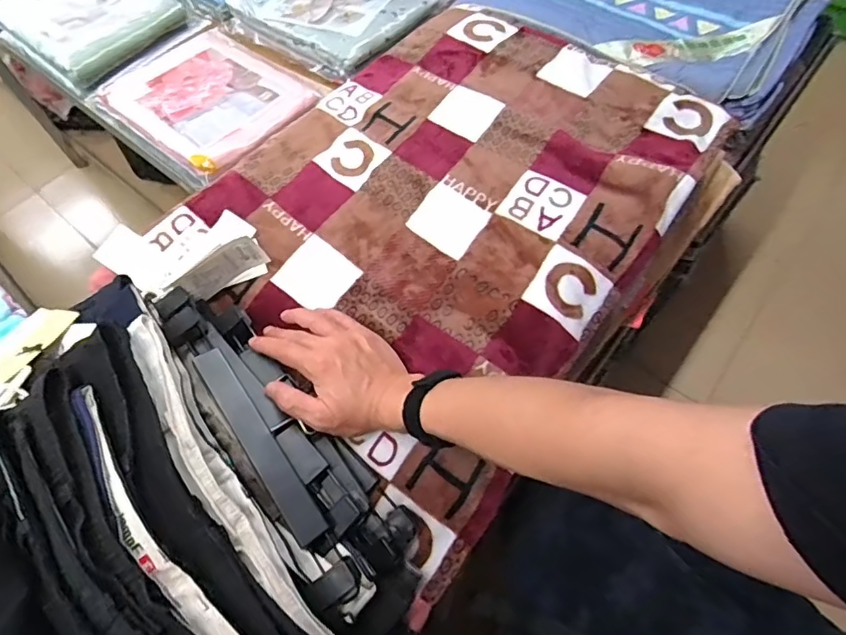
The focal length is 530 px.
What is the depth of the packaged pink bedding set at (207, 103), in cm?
99.1
